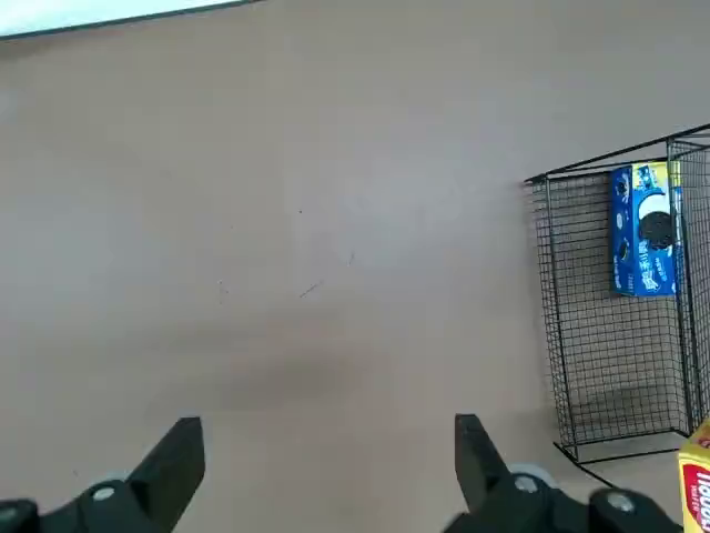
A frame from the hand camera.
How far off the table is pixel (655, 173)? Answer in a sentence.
Its height is 6.7 cm.
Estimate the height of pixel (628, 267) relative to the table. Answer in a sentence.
Its height is 4.9 cm.
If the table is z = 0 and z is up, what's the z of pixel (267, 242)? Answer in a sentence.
Its height is 0.0 cm.
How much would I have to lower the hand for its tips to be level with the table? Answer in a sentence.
The drop is 46.7 cm.
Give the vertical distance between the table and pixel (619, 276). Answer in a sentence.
Its height is 3.3 cm.
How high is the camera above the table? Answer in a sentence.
It's 61.9 cm up.
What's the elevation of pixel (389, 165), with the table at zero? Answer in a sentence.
Its height is 0.0 cm.
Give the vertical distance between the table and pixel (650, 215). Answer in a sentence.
It's 6.6 cm up.
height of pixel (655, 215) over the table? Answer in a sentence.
Its height is 6.6 cm.
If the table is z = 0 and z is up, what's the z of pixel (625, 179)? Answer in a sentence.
Its height is 4.9 cm.
